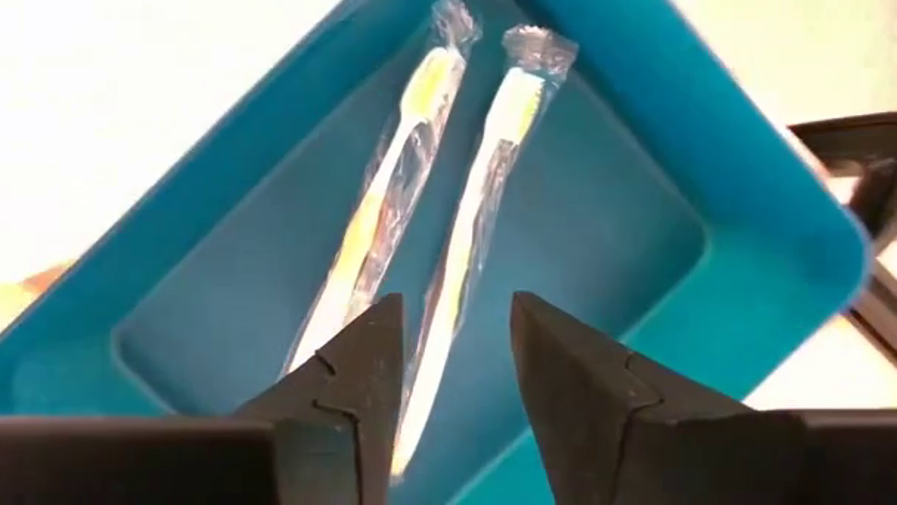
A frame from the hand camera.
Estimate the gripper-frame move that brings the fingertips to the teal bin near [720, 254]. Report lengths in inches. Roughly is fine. right by 5 / down by 1 / forward by 4
